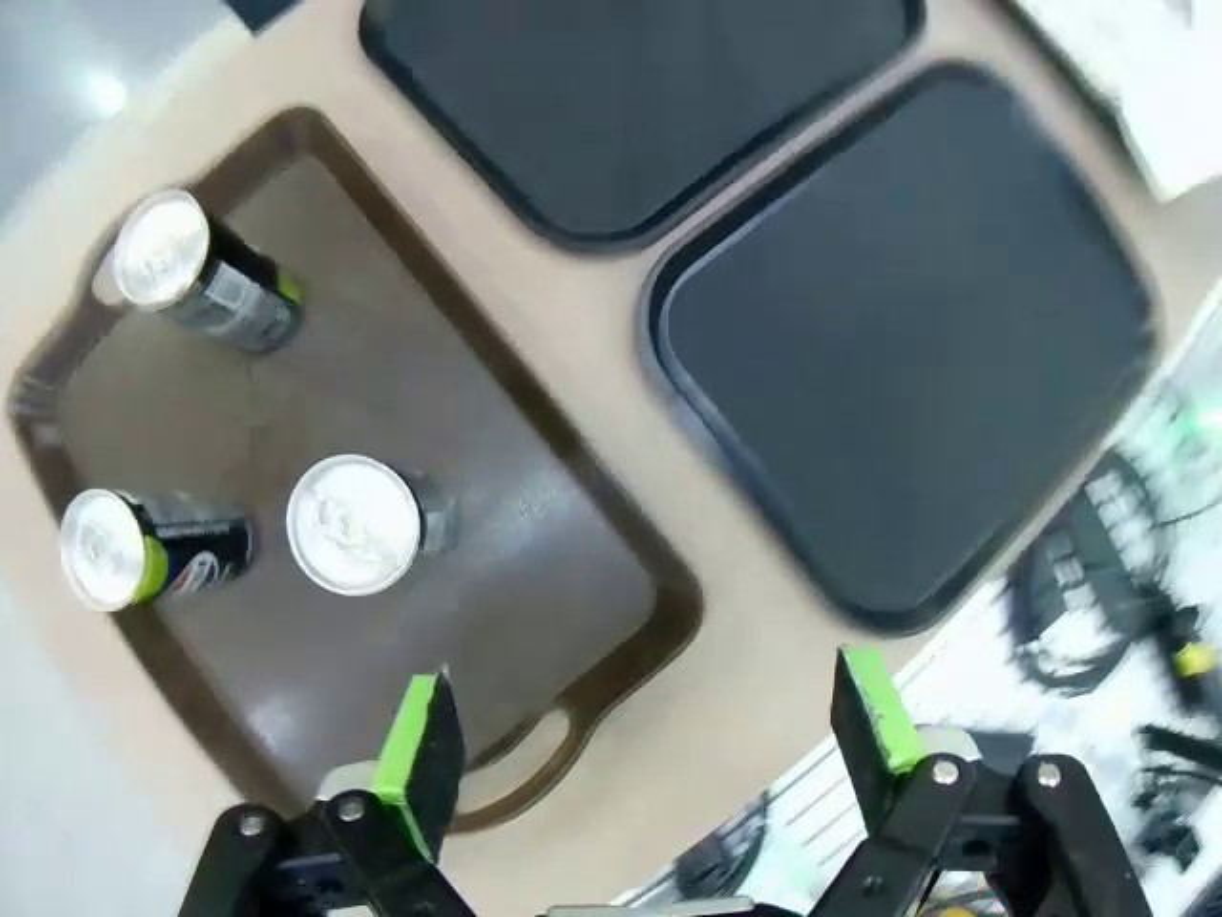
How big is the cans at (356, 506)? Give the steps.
True span ≈ 5.2 cm
Edge pixels: (356, 455), (356, 595)
Apparent span = 595 - 455 = 140 px
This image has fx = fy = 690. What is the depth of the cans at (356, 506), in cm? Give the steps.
Distance from the camera = focal length · true span / apparent span = 690 · 5.2 / 140 = 25.6 cm
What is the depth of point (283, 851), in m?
0.084
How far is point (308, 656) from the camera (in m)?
0.353
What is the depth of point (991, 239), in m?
0.395
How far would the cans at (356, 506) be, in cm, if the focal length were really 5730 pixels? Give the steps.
Distance from the camera = focal length · true span / apparent span = 5730 · 5.2 / 140 = 212.8 cm
